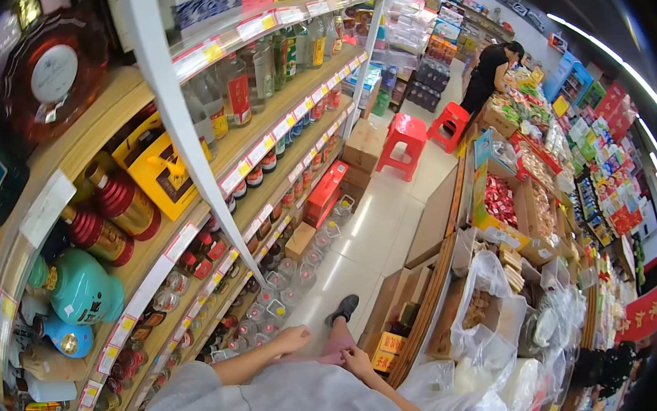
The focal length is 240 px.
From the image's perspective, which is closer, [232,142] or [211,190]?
[211,190]

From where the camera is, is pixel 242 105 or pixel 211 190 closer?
pixel 211 190

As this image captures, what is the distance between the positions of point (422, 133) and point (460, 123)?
0.621 meters

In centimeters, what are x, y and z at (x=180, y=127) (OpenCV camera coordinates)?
(-20.3, -11.1, 27.6)

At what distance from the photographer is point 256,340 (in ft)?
3.982

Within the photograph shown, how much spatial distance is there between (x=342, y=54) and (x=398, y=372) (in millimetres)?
1328

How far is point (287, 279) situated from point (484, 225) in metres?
1.198

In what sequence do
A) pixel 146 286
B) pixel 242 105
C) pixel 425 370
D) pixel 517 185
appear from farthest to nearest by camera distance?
pixel 517 185 > pixel 425 370 > pixel 242 105 > pixel 146 286

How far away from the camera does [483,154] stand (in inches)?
44.46

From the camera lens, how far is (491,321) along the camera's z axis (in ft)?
2.645

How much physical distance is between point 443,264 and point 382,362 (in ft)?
1.819

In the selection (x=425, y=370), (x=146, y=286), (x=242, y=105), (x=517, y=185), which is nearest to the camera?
(x=146, y=286)

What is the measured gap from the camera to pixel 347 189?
169.8 centimetres

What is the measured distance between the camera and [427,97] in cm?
256.5

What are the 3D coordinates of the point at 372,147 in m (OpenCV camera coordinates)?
(0.262, -0.346, 1.393)

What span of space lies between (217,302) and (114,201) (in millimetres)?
730

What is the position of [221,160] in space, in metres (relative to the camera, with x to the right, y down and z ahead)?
(-0.243, -0.106, 0.507)

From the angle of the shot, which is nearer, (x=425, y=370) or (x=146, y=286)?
(x=146, y=286)

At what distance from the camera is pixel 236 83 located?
44.8 centimetres

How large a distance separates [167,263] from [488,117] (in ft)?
8.428

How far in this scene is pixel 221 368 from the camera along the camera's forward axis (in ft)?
1.419

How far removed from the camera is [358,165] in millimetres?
1466

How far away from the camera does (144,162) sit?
0.283 metres
